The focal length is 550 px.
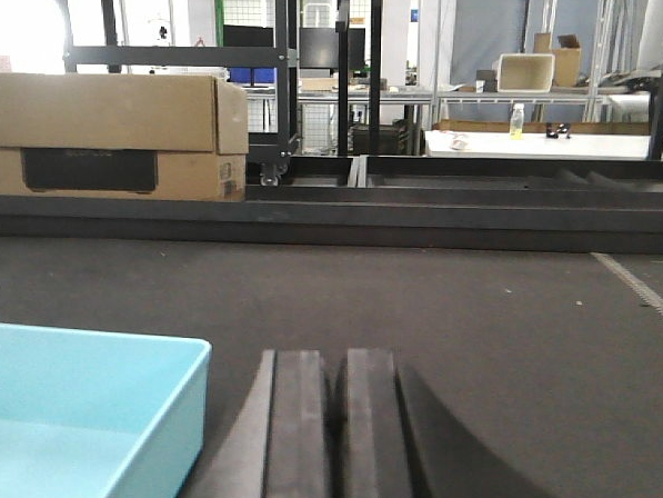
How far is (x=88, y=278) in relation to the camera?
0.84 metres

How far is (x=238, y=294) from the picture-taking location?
78.6 cm

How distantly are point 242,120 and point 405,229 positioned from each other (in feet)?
1.35

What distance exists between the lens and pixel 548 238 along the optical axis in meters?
0.93

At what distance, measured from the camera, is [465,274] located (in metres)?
0.85

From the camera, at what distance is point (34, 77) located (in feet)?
3.04

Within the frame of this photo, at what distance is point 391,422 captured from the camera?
0.291 feet

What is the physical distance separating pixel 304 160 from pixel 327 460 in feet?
5.55

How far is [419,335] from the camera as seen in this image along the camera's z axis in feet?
2.22

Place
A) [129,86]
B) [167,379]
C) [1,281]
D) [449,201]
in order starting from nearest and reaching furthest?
[167,379], [1,281], [129,86], [449,201]

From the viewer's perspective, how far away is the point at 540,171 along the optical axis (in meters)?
1.73

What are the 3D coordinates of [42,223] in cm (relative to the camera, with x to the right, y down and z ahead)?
(-53.5, -4.6, 100.9)

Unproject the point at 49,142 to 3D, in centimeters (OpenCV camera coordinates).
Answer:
(-50.0, -18.8, 96.3)

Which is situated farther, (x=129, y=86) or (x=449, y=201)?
(x=449, y=201)

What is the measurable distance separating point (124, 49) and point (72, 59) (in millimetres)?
160

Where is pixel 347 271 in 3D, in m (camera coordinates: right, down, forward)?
(0.024, 0.036, 0.857)

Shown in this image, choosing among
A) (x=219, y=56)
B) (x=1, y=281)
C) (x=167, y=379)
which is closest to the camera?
(x=167, y=379)

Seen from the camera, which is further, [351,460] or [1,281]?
[1,281]

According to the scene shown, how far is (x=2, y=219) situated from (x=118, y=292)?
15.36 inches

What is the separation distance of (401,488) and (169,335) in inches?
25.39

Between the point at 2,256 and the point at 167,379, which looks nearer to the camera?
the point at 167,379

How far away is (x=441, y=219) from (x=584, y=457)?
49.6 centimetres

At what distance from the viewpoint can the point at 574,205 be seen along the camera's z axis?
1.14 meters
